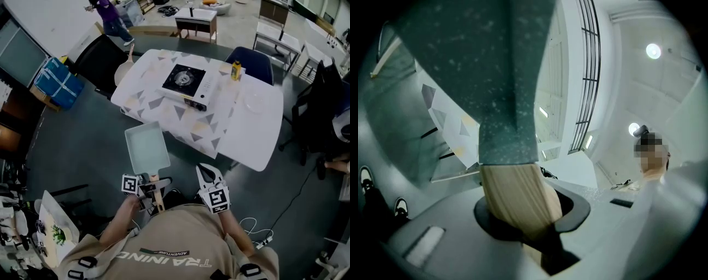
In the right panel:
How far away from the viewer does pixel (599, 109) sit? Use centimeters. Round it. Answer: 265 centimeters.
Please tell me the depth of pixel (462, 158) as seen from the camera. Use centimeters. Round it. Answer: 26 centimeters.
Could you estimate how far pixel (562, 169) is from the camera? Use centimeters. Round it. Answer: 289 centimeters.
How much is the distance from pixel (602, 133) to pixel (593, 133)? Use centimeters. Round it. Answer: 46 centimeters.
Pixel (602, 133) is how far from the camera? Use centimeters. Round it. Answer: 327 centimeters.
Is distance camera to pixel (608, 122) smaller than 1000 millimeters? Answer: No.
